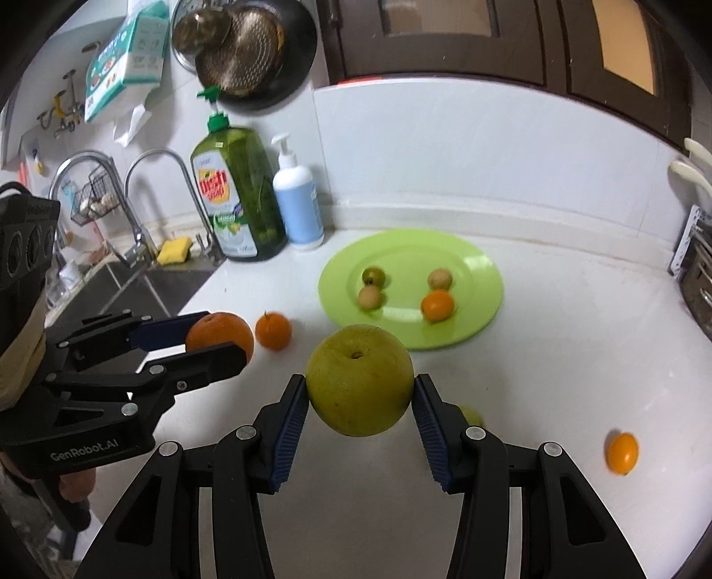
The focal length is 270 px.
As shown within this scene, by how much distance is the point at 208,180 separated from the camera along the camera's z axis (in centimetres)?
32.7

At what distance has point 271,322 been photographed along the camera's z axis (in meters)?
0.271

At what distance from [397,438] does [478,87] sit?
0.433m

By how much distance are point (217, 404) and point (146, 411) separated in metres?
0.191

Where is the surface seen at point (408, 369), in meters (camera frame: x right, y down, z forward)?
(0.020, 0.026, 0.108)

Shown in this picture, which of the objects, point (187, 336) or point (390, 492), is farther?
point (390, 492)

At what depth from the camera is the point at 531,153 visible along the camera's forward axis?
11.84 inches

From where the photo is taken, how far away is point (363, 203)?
1.439 feet

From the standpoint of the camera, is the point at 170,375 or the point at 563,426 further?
the point at 563,426

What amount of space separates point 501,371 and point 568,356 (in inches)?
3.42

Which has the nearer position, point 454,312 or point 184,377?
point 184,377

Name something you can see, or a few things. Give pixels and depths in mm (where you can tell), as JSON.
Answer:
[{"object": "dish soap bottle", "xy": [238, 196], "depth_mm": 344}, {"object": "orange kumquat", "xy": [622, 453]}, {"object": "big green apple-like fruit", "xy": [359, 380], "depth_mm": 99}, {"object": "yellow sponge", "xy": [174, 250], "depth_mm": 515}, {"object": "white pump bottle", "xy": [297, 205], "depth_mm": 372}]

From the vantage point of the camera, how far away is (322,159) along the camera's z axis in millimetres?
403

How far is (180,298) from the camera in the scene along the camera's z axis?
1.372ft

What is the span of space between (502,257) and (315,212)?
28.8cm

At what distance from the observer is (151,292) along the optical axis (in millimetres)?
464

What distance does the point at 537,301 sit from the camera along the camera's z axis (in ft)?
0.951

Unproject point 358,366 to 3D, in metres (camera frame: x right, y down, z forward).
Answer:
(-0.001, 0.023, 0.101)
